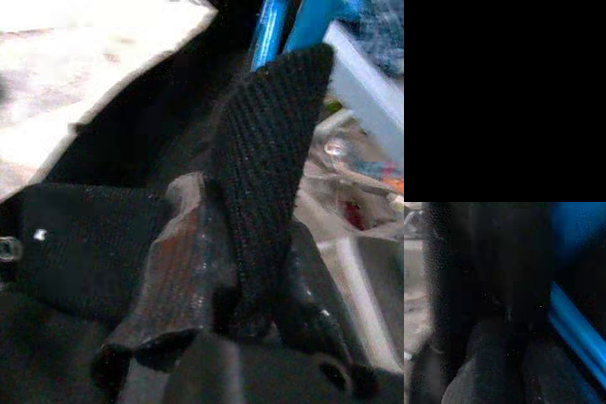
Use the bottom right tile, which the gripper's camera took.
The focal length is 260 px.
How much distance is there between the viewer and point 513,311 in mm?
81

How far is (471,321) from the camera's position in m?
0.09

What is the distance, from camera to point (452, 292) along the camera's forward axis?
8.6 cm

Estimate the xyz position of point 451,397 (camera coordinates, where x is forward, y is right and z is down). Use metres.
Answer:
(0.060, -0.013, 0.023)

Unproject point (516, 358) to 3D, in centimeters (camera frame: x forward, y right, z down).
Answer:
(7.6, 0.3, 1.6)

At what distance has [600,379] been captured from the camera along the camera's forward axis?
0.256 feet

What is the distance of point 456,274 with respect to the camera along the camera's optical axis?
8.3 centimetres

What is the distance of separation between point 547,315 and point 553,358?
0.050 ft

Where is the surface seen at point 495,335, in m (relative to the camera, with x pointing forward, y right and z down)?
(0.078, -0.003, 0.010)

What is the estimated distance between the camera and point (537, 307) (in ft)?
0.26

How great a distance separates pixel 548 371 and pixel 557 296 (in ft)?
0.08

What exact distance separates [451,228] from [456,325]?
0.105 feet

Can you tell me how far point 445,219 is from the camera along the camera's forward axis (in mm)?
74

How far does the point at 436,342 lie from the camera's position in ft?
0.30

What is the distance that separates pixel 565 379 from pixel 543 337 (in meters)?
0.02

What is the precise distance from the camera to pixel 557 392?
6.0cm
